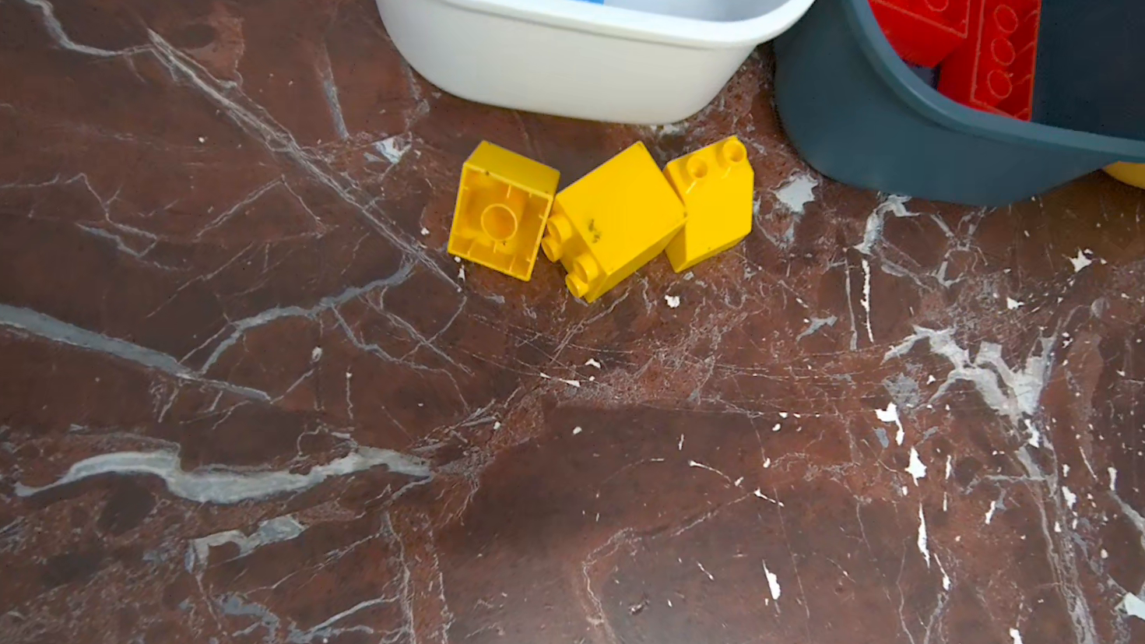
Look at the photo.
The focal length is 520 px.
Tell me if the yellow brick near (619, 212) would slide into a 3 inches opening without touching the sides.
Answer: Yes
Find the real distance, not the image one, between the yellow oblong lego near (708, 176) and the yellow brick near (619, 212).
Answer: ~1.4 inches
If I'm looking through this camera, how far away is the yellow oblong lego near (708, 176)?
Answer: ~7.4 inches
